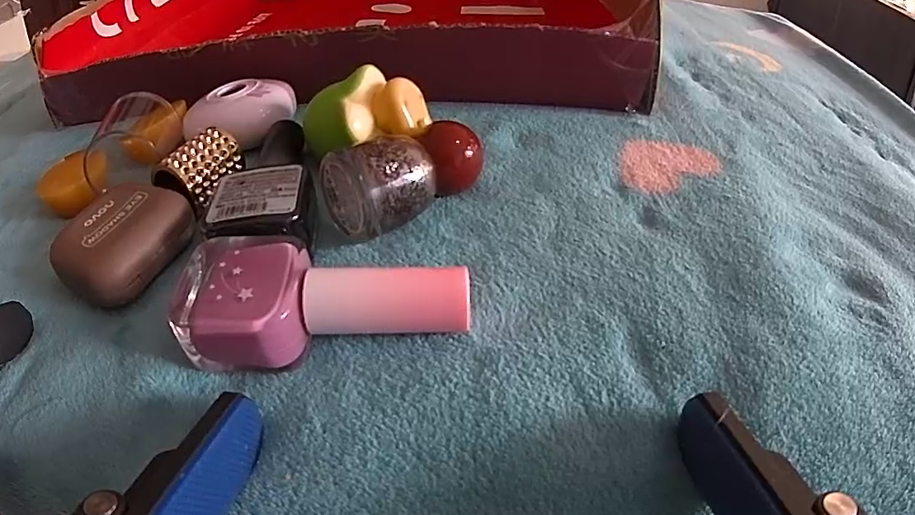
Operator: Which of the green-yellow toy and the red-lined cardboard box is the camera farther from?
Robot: the red-lined cardboard box
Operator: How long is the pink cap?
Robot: about 1.6 inches
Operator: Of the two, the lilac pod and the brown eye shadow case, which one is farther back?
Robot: the lilac pod
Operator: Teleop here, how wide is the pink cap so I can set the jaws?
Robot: about 0.7 inches
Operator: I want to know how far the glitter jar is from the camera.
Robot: about 5.9 inches
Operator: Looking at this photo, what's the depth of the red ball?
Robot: about 6.6 inches
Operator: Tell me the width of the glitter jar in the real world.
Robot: about 1.5 inches
